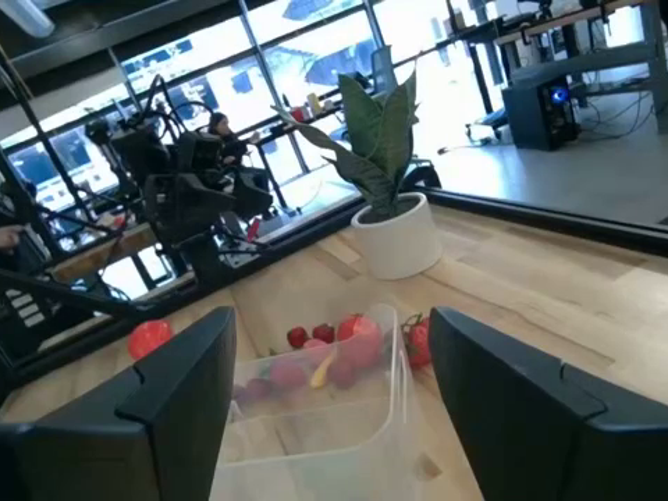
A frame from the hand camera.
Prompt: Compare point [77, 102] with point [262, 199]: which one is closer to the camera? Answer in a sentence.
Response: Point [262, 199] is in front.

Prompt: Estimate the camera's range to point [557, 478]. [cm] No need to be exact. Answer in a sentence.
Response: It's about 7 centimeters away.

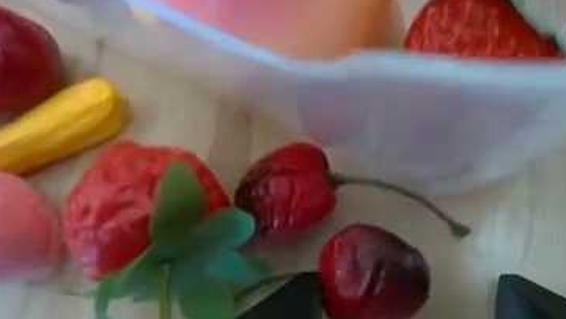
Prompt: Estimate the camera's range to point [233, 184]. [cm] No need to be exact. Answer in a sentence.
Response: It's about 12 centimeters away.

